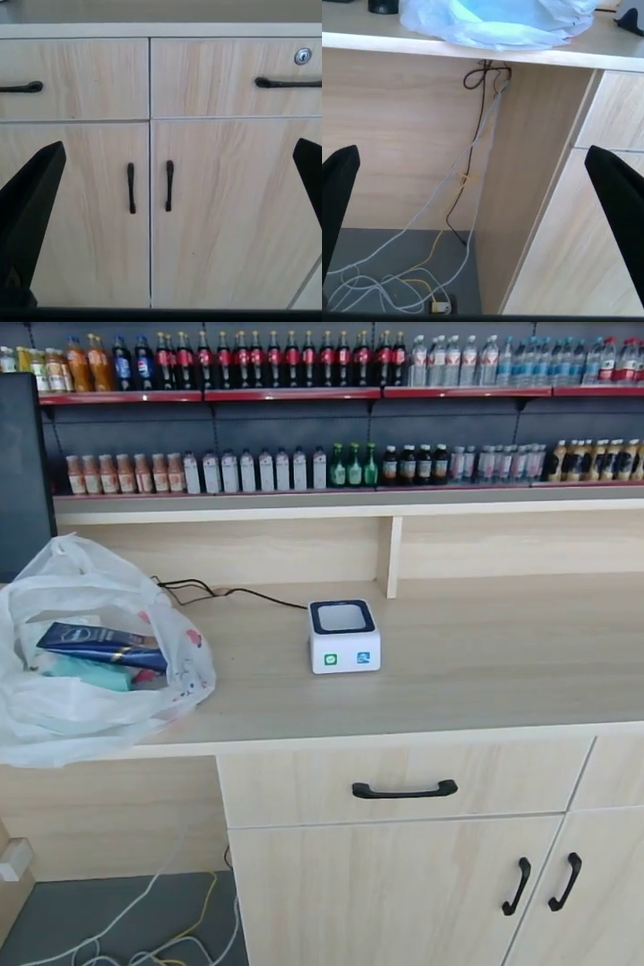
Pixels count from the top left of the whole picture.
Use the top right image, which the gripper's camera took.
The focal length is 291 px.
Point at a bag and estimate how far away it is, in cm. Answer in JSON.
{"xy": [498, 21], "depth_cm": 34.0}
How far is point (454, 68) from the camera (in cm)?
84.5
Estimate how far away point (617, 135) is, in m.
0.464
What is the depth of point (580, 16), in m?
0.348
